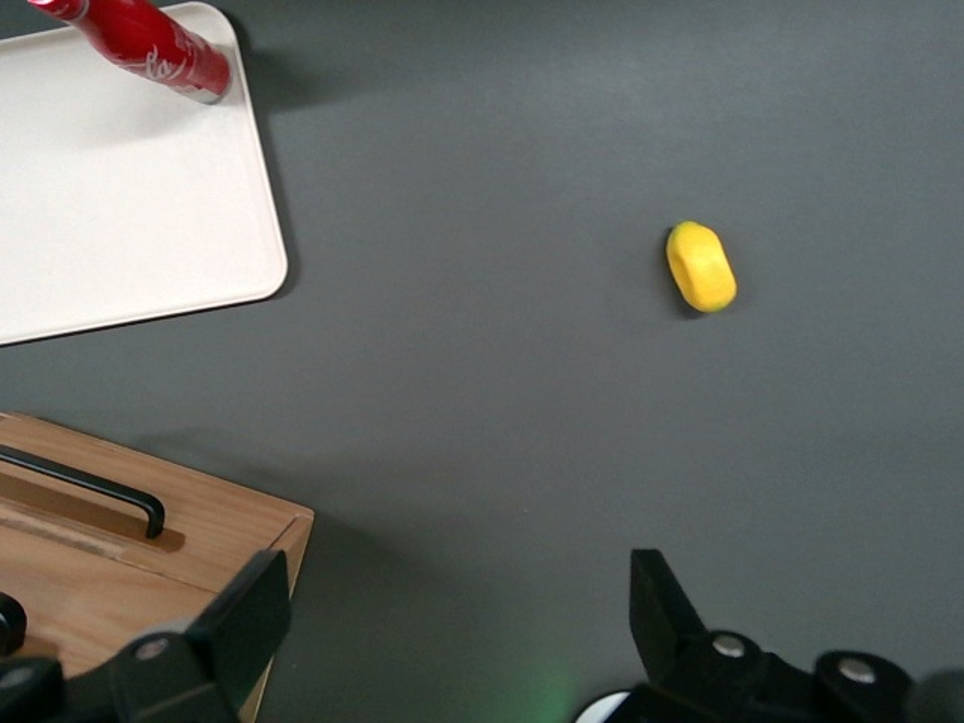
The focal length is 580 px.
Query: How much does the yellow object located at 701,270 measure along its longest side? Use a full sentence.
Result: The estimated length of the yellow object located at 701,270 is 8.5 cm.
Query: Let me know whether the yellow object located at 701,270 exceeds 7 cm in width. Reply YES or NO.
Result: NO.
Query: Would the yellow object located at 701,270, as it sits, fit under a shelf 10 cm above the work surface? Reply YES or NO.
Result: YES.
